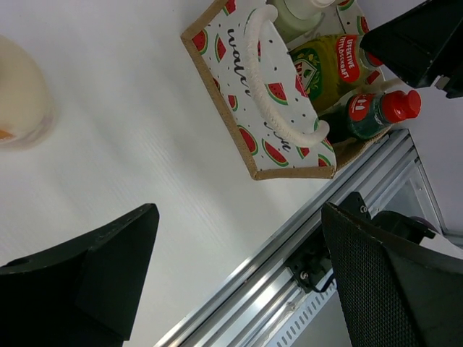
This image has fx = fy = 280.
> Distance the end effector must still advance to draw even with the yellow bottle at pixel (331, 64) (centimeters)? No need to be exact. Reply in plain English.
The along-axis distance from the fingertips to the yellow bottle at pixel (331, 64) works out to 20 cm.
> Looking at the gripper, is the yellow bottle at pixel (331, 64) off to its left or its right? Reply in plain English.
To bring the tool in line with the yellow bottle at pixel (331, 64), nudge it right.
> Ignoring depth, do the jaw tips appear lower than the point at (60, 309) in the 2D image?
No.
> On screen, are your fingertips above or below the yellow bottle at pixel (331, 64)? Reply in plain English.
The fingertips appear below the yellow bottle at pixel (331, 64) in the photo.
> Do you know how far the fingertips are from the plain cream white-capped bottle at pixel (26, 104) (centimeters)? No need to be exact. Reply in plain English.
The plain cream white-capped bottle at pixel (26, 104) is located 16 cm from the end effector's fingertips.
